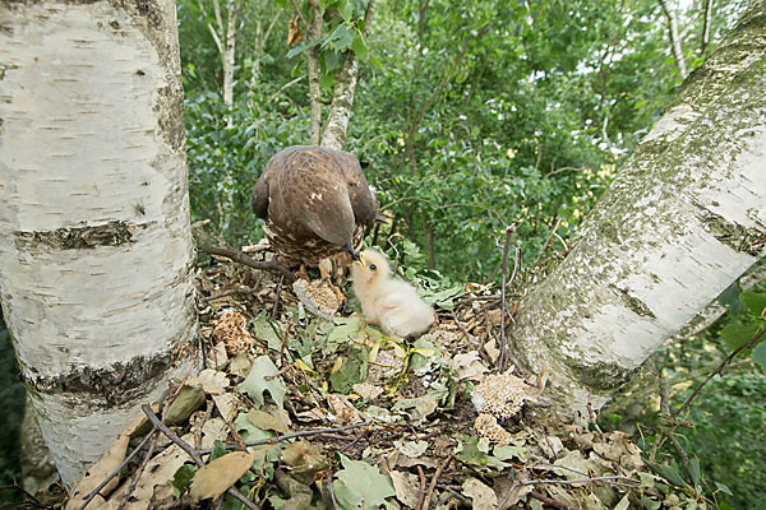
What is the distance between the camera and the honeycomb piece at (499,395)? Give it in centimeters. 63.6 centimeters.
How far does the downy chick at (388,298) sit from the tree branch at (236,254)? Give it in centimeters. 26.6 centimeters.
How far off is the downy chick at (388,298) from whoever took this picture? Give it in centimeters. 87.0 centimeters.
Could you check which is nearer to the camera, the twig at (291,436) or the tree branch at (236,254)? The twig.
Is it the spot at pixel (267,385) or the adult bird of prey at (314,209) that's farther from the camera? The adult bird of prey at (314,209).
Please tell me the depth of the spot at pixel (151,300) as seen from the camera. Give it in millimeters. 513 millimeters.
